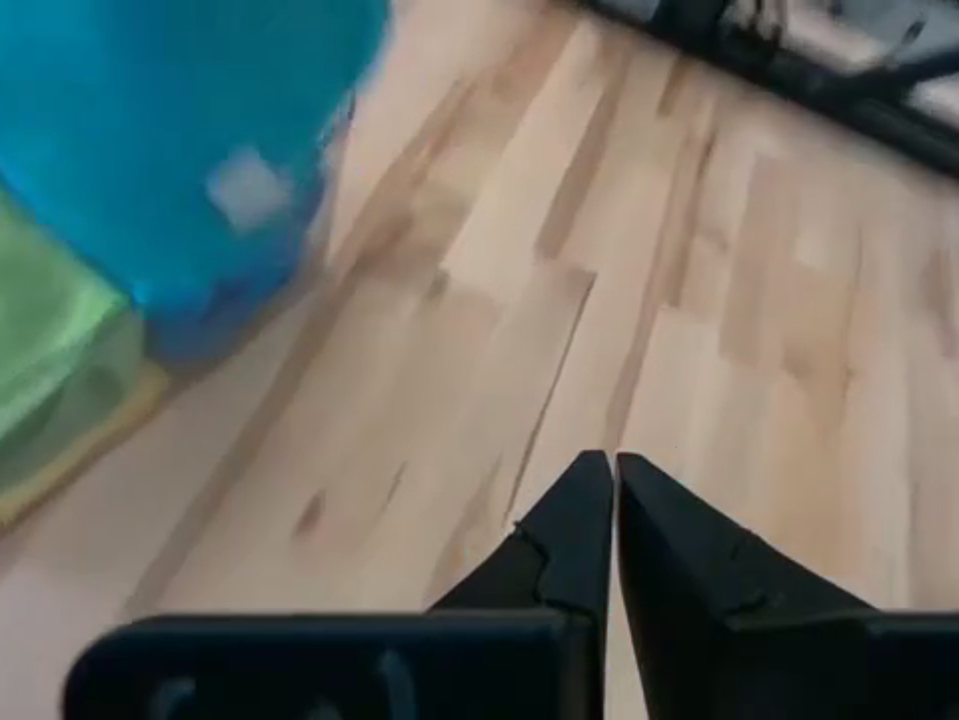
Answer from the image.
### If the white tag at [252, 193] were picked up and set down at the lime green towel at [24, 337], which way would it have moved across the image: left or right?
A. left B. right
A

### Is the white tag too wide to grasp if the fingers open to 4.1 centimeters?
A. No B. Yes
A

### Choose down or up: on screen, which way is the white tag from the lime green towel at [24, 337]?
A. down B. up
B

